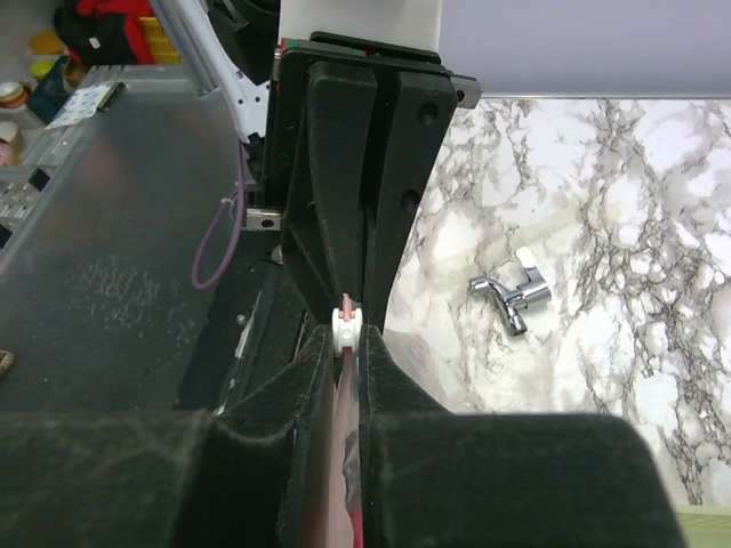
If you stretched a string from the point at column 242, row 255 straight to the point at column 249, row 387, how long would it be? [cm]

18.7cm

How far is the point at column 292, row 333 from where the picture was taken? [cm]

54.2cm

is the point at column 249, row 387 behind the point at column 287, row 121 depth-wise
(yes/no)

Yes

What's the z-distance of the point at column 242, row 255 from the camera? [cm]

61.0cm

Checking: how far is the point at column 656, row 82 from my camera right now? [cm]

68.7cm

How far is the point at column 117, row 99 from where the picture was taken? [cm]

84.6cm

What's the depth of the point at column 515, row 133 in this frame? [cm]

65.6cm

